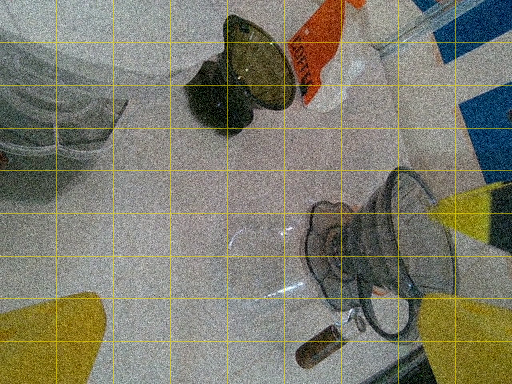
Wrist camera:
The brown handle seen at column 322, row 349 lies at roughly 11.3 in from the camera.
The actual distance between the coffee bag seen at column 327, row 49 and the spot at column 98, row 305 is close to 18.7 in.
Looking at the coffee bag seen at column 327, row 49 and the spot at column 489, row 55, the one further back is the spot at column 489, row 55.
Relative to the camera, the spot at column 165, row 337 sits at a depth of 10.4 in.
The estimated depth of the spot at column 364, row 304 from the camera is 8.6 in.
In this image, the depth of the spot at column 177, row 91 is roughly 13.8 in.
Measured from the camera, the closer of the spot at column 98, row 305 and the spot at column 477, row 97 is the spot at column 98, row 305.
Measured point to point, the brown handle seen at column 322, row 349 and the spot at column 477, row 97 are 28.6 in apart.
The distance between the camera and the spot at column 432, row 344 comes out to 3.4 in.
